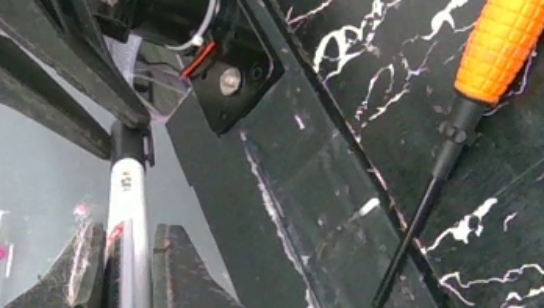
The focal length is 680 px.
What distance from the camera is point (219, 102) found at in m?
0.48

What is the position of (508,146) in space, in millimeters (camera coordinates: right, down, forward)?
(106, -3, 328)

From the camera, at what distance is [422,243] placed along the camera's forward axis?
350 millimetres

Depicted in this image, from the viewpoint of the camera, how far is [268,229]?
428 mm

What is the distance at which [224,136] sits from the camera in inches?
18.61

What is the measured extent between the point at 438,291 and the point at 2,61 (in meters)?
0.23

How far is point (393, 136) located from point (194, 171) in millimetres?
168

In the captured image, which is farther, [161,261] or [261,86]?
[261,86]

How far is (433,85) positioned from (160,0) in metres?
0.19

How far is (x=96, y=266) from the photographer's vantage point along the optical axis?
0.355 feet

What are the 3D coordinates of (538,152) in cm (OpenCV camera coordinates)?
(11.5, -0.1, 31.8)

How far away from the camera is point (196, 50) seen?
0.49m

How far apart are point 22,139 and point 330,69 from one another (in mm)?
435

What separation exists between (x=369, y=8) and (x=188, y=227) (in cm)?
19.6

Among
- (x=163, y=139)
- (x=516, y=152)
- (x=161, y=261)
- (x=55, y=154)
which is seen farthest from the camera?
(x=55, y=154)

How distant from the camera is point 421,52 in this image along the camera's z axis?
14.58 inches

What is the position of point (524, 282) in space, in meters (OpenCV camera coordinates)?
(0.107, 0.056, 0.312)

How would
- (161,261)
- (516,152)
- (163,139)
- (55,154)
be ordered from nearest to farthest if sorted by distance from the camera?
(161,261), (516,152), (163,139), (55,154)

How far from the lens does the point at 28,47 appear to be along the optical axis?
0.20 metres

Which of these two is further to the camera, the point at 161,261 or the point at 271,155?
the point at 271,155

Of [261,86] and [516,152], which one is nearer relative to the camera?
[516,152]

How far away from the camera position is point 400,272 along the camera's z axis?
359 mm

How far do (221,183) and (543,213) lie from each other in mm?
215
